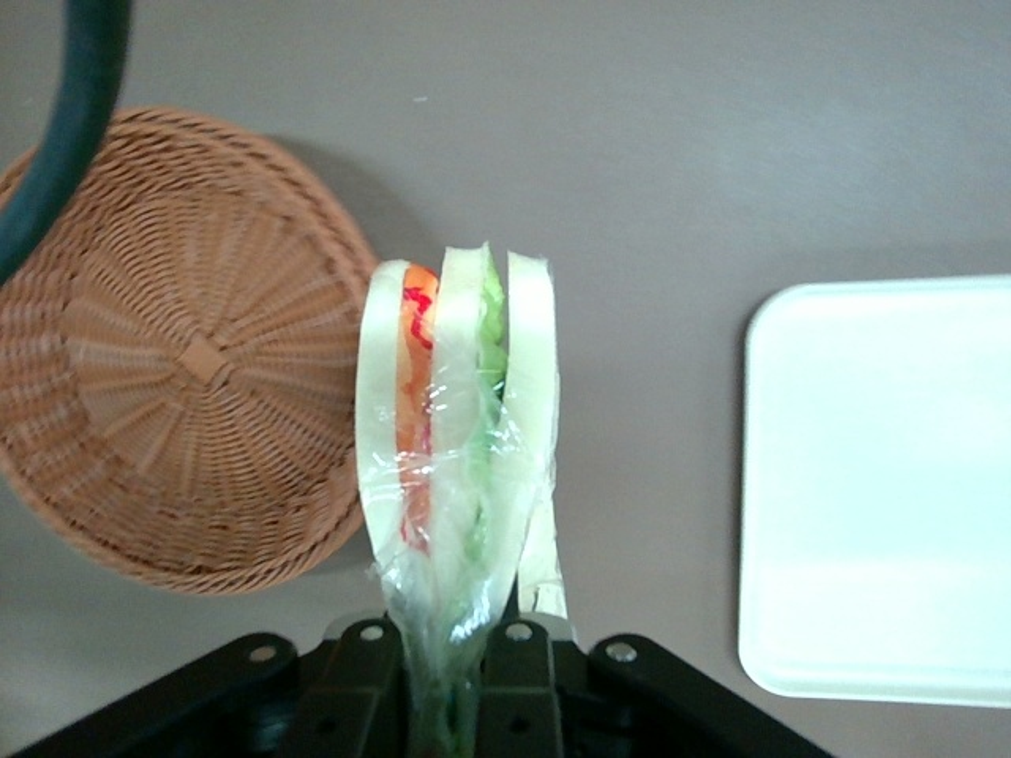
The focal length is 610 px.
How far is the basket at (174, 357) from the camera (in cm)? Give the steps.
Real size ~ 28.8 cm
Edges: (169, 588), (198, 115)
Size in pixels = sqrt((198 - 169)**2 + (588 - 115)**2) = 474 px
Depth = focal length * real size / size in pixels = 610 * 28.8 / 474 = 37.1 cm
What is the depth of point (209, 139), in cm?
33.0
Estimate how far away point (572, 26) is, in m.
0.343
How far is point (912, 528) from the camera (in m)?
0.370
